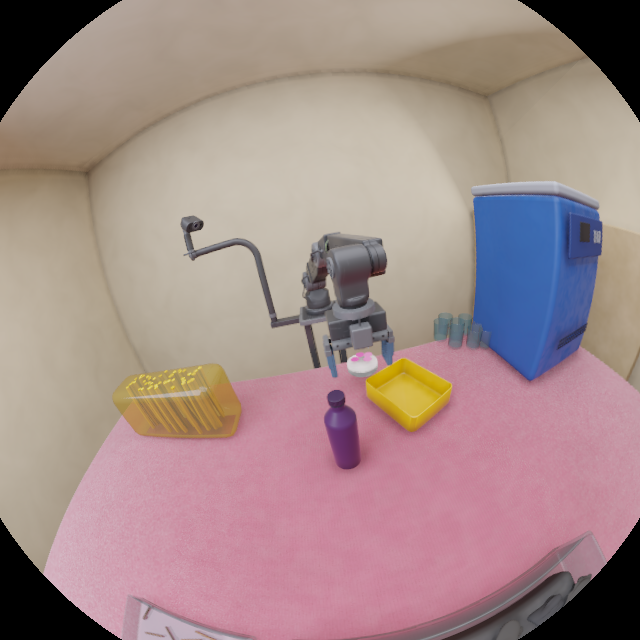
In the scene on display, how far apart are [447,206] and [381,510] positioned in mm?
1920

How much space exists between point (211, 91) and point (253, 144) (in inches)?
24.61

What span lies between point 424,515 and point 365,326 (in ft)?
1.41

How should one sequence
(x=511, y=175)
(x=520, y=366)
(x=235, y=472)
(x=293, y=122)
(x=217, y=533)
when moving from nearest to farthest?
(x=217, y=533)
(x=235, y=472)
(x=520, y=366)
(x=293, y=122)
(x=511, y=175)

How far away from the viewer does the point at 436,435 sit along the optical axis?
49.9cm

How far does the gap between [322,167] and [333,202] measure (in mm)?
268

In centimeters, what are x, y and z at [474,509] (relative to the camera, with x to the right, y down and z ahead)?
(32.9, 40.4, 28.0)

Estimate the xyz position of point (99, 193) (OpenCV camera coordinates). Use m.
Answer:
(-1.982, -1.137, 1.104)

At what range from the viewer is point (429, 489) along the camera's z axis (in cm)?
36.8

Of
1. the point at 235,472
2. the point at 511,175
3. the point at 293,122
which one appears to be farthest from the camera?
the point at 511,175

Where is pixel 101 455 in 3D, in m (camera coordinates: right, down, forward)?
(-0.896, 0.555, 0.493)

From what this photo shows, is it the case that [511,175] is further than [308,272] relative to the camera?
Yes

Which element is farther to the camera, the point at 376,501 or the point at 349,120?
the point at 349,120

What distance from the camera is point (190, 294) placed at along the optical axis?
5.186ft

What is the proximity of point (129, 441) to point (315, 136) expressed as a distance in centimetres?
199.9

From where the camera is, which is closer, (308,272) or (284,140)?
(308,272)

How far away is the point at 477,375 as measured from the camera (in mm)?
649

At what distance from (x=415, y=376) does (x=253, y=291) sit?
128.6 cm

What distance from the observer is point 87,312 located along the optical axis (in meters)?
1.18

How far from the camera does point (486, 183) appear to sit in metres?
1.36

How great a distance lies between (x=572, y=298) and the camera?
0.40 metres

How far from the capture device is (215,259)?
149.9 cm

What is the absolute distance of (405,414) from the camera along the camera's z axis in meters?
0.53
